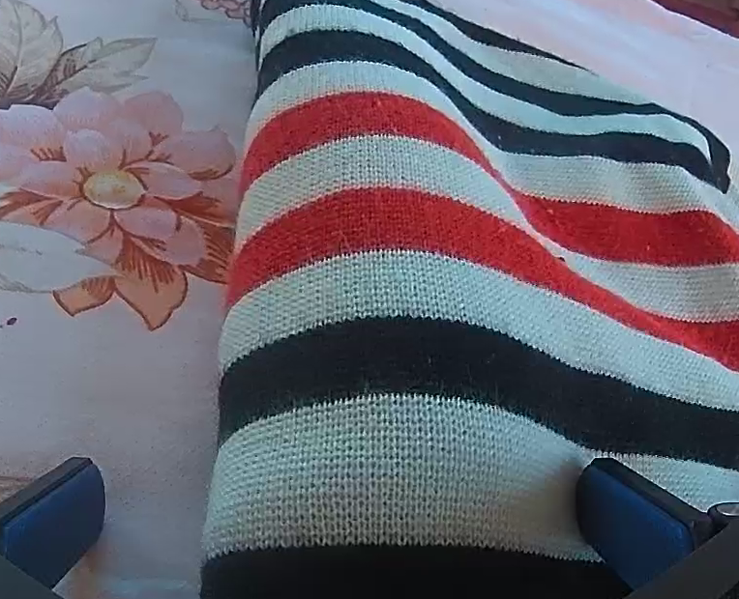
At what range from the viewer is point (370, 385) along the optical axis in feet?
0.41

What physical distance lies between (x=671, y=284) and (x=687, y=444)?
0.06 m

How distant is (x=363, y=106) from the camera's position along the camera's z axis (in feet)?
0.56

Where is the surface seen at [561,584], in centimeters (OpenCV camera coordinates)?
(3.5, 5.2, 12.2)

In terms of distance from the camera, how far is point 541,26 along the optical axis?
1.180 ft

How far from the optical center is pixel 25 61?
22.1cm

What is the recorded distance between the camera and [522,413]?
0.434ft

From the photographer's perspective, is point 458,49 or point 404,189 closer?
point 404,189

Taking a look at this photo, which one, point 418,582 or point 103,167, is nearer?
point 418,582

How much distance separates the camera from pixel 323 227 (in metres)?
0.15

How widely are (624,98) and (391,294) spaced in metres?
0.17

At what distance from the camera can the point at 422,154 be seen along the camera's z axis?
16.4 cm

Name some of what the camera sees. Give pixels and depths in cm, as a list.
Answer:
- striped sweater [468,300]: 14.1 cm

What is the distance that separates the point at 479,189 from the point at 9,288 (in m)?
0.12

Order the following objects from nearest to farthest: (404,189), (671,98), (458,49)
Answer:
1. (404,189)
2. (458,49)
3. (671,98)

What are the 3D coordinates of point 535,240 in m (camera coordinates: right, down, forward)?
(0.040, -0.014, 0.169)

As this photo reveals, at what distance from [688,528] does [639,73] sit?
32.9 cm

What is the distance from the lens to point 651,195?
0.21 metres
